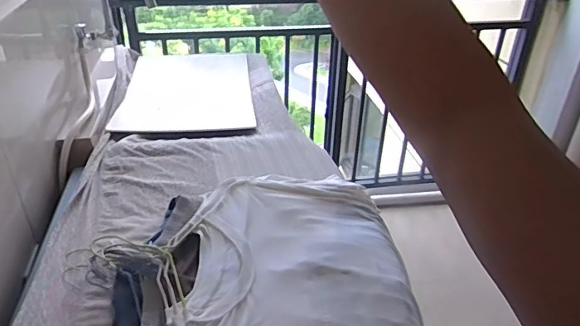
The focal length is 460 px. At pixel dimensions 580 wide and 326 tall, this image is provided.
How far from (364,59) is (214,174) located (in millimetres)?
787

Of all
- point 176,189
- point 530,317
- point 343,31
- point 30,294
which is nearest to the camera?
point 530,317

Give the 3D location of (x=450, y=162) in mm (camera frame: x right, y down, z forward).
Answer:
(101, 0, 293)

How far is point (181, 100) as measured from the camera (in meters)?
1.409

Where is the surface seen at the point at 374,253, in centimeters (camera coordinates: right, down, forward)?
(14.8, 15.8, 80.8)

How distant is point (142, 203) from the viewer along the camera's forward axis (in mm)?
963

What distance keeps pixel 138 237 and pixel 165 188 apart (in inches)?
6.31

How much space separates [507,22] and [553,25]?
18.6 centimetres

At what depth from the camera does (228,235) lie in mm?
800

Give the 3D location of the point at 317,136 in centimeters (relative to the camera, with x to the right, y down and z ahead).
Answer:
(14.6, -13.7, 243.5)

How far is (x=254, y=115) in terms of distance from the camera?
130.9 cm

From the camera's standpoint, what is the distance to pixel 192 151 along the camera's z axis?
112.4 centimetres

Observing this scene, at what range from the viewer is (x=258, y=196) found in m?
0.891

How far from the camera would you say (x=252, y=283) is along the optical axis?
28.50 inches

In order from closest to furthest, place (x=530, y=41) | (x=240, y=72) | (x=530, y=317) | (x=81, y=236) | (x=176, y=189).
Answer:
(x=530, y=317) < (x=81, y=236) < (x=176, y=189) < (x=240, y=72) < (x=530, y=41)

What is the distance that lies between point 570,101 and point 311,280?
68.52 inches

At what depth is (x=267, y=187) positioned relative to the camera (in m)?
0.911

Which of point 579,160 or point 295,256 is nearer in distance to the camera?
point 295,256

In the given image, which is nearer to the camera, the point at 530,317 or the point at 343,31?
the point at 530,317

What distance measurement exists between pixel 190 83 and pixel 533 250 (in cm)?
136.3

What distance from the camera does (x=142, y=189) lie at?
0.996 metres

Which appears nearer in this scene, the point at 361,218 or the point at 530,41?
the point at 361,218

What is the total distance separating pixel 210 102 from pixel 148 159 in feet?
1.189
